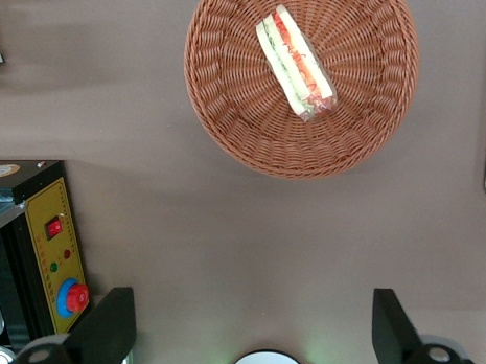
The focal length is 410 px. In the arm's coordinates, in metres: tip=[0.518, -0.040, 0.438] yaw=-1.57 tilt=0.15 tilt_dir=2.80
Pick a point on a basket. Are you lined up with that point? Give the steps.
Basket: pixel (225, 96)
Going straight down, the gripper lands at: (291, 111)
Offset right in the image ≈ -0.091 m
Offset up in the image ≈ 0.021 m
Image right, in the arm's axes = (cos(yaw), sin(yaw)) = (cos(-1.57), sin(-1.57)) = (0.001, -1.000)
Image up, in the arm's axes = (-sin(yaw), cos(yaw)) = (1.000, 0.001)
Move = offset right * image right + offset up * image up = -0.091 * (0.001, -1.000) + 0.021 * (1.000, 0.001) = (0.021, 0.091) m
Goal = tip + move = (0.518, -0.040) + (0.021, 0.091) = (0.539, 0.051) m
Length of the move = sqrt(0.021^2 + 0.091^2) = 0.093 m
Lined up (within 0.02 m)? 0.093 >= 0.02, so no
